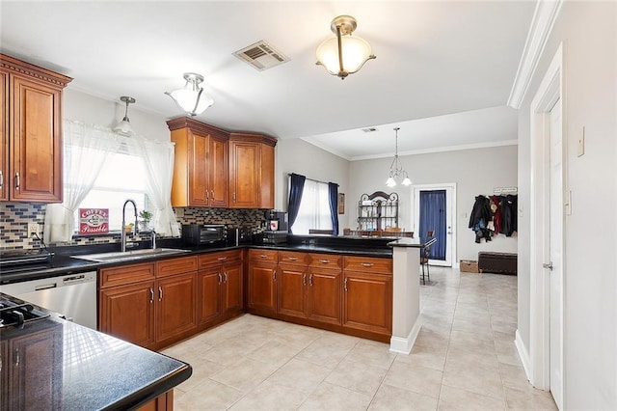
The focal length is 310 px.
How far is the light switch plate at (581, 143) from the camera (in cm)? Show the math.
Edges: (581, 126), (581, 156)
True size ≈ 12.9 cm
Apparent size = 156 − 126 = 30 px
Distance = focal length × true size / apparent size = 310 × 12.9 / 30 = 133.3 cm
